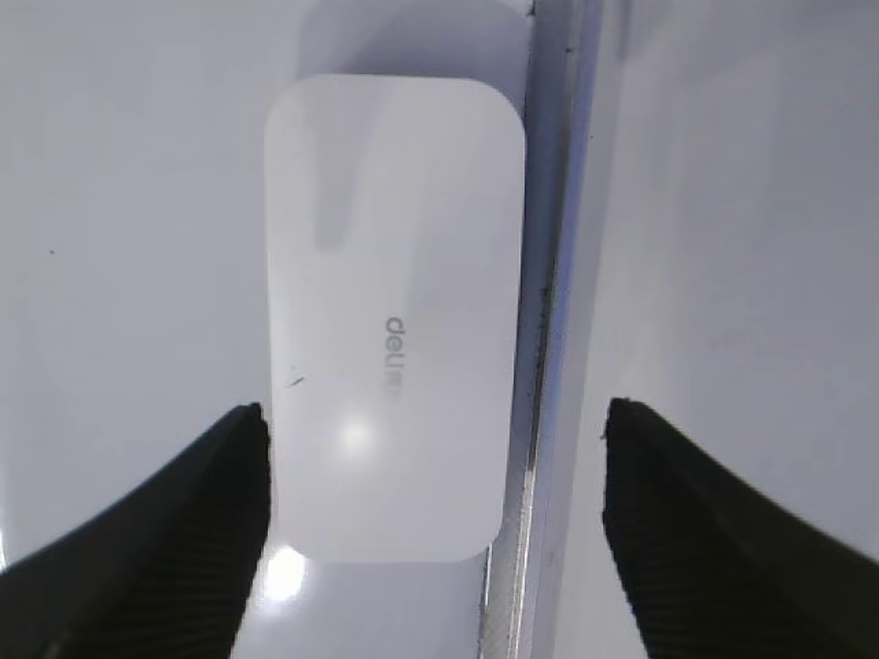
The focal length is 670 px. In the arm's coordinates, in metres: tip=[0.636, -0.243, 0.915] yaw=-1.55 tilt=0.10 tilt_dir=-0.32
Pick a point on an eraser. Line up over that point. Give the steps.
Eraser: pixel (392, 371)
Going straight down, the gripper lands at: (424, 324)
Error right in the picture: about -0.008 m
Error up in the picture: about -0.014 m
Picture right, in the arm's axes = (cos(yaw), sin(yaw)) = (cos(-1.55), sin(-1.55)) = (0.021, -1.000)
Picture up, in the arm's axes = (-sin(yaw), cos(yaw)) = (1.000, 0.021)
Move = error right * picture right + error up * picture up = -0.008 * (0.021, -1.000) + (-0.014) * (1.000, 0.021) = (-0.014, 0.008) m
Target = tip + move = (0.636, -0.243) + (-0.014, 0.008) = (0.622, -0.235) m
Length of the move = sqrt((-0.014)^2 + 0.008^2) = 0.016 m
Lined up to begin with (within 0.02 m)? 0.016 < 0.02, so yes
